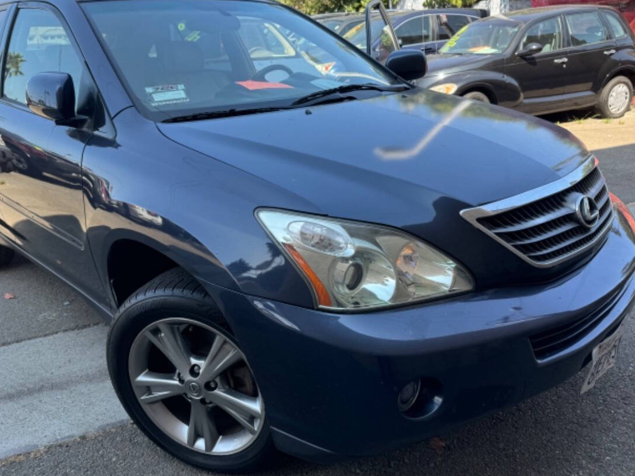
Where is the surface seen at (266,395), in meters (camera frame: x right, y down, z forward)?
(-0.16, 0.48, 2.04)

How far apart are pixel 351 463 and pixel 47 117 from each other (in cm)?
184

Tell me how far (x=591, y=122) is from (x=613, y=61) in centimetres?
88

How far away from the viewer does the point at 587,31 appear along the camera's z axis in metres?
9.34

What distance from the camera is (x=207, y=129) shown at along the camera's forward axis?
96.4 inches

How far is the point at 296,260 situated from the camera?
191 centimetres

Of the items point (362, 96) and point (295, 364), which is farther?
point (362, 96)

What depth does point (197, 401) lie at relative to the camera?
7.76 ft

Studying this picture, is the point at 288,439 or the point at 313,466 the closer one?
the point at 288,439

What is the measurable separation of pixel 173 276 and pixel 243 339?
0.43 m

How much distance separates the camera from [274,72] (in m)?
3.21

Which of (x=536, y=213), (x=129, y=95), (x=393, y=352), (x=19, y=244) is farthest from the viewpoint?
(x=19, y=244)

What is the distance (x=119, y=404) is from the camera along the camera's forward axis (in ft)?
9.80

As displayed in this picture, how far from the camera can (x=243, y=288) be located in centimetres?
197

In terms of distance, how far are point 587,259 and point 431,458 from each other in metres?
0.92

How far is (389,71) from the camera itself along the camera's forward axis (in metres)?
3.64

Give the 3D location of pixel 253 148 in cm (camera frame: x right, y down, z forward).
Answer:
(-22, -31, 228)

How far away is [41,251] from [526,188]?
2.34 m

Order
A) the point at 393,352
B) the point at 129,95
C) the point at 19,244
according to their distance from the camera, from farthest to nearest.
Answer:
the point at 19,244 > the point at 129,95 > the point at 393,352

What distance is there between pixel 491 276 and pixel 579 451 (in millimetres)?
936

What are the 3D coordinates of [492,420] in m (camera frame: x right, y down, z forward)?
(0.70, 0.73, 2.69)

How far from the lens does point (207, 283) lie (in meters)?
2.06

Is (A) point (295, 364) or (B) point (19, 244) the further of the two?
(B) point (19, 244)
